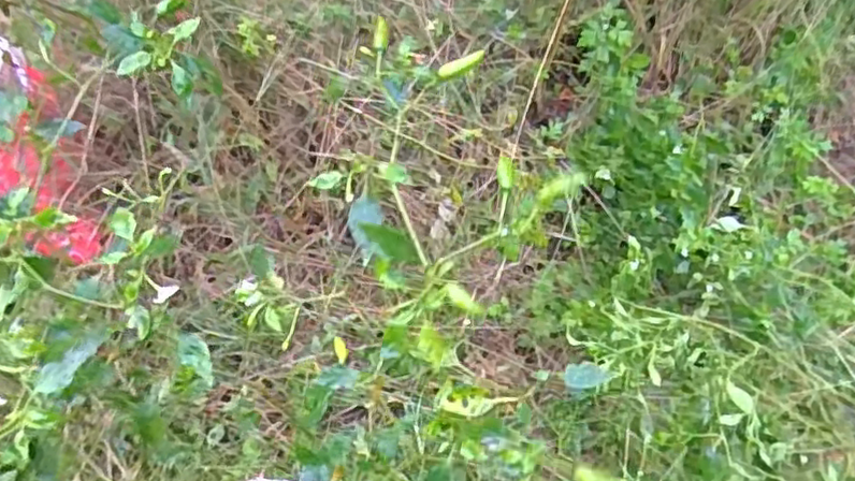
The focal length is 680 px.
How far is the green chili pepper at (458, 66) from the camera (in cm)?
45.0
